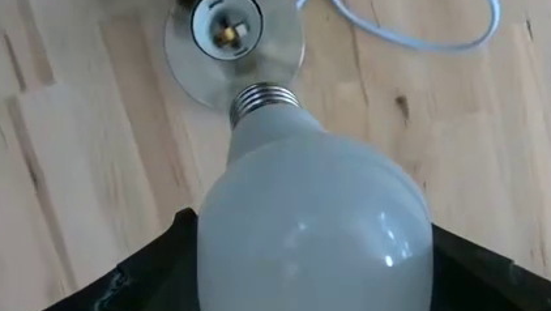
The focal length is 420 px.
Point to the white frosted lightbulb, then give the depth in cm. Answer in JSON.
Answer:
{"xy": [315, 261], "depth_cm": 8.3}

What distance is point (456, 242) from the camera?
0.284 ft

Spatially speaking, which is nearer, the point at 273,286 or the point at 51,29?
the point at 273,286

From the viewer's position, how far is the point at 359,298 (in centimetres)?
8.4

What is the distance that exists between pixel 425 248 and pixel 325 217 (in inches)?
0.84

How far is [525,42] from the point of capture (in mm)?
317

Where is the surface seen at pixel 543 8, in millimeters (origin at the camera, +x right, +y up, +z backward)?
(196, 108, -314)

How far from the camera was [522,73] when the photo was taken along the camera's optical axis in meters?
0.319

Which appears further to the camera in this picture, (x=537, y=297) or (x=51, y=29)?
(x=51, y=29)

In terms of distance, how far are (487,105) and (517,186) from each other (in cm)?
6.8

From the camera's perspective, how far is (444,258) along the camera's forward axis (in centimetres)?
8.1

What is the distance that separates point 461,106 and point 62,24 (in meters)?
0.302

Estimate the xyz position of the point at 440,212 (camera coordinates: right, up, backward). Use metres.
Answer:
(0.128, -0.044, -0.331)

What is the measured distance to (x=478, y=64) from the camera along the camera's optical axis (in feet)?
1.042

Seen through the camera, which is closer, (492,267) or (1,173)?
(492,267)

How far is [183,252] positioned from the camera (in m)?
0.080

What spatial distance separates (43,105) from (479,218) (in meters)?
0.345

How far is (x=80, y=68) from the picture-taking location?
12.19 inches
